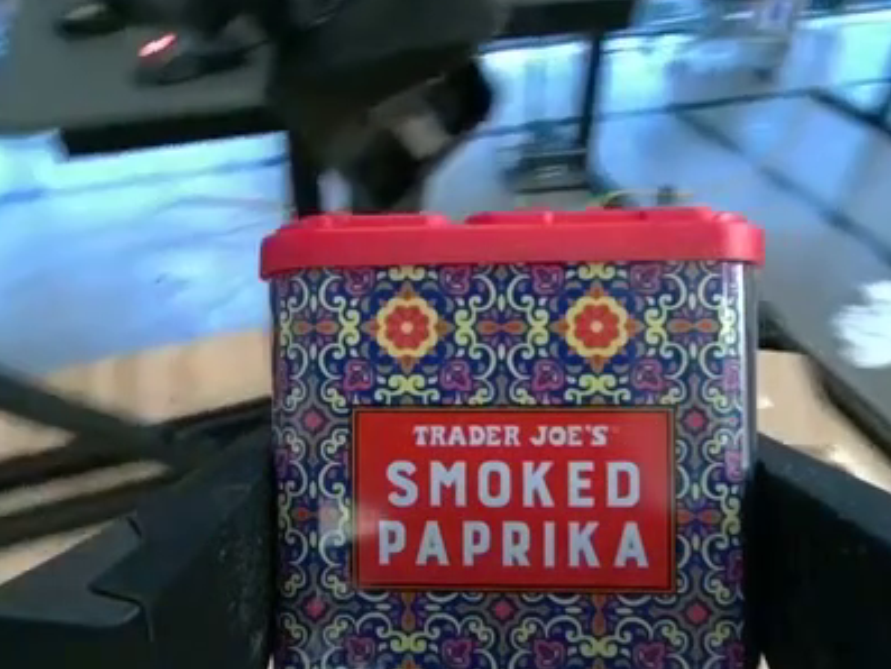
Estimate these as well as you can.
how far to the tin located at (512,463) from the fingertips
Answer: about 2.8 centimetres
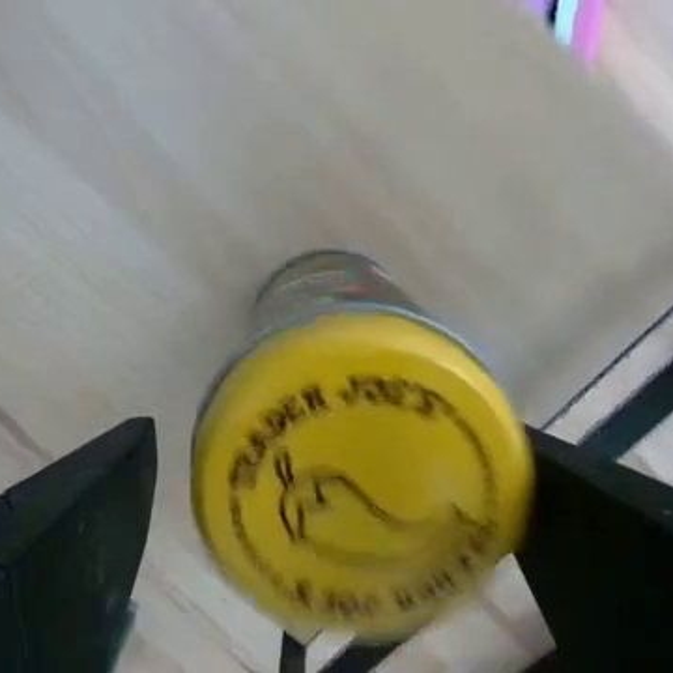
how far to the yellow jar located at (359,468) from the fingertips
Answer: about 2.7 centimetres
